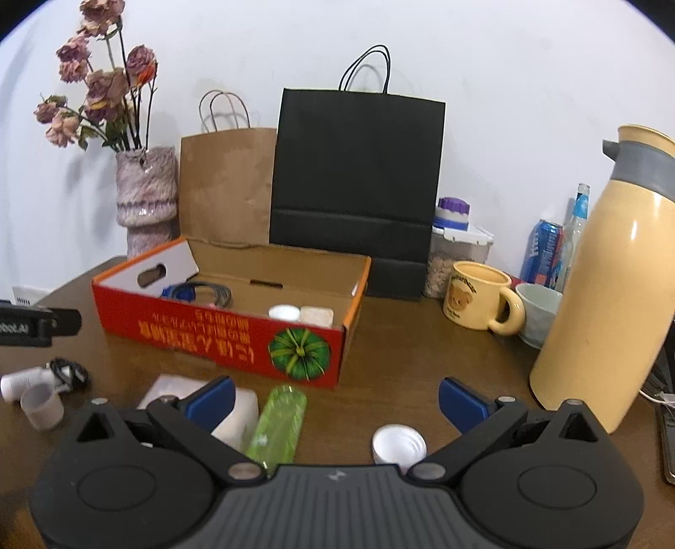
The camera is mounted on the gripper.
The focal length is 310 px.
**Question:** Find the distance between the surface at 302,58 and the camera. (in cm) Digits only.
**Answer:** 45.9

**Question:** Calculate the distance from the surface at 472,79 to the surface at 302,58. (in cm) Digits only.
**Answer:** 32.8

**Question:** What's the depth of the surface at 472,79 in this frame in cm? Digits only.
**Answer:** 44.7

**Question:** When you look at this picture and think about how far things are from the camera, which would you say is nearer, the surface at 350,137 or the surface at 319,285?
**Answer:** surface at 350,137

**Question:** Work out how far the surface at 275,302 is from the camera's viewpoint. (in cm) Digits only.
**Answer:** 46.7

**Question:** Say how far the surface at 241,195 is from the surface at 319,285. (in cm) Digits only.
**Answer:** 21.6

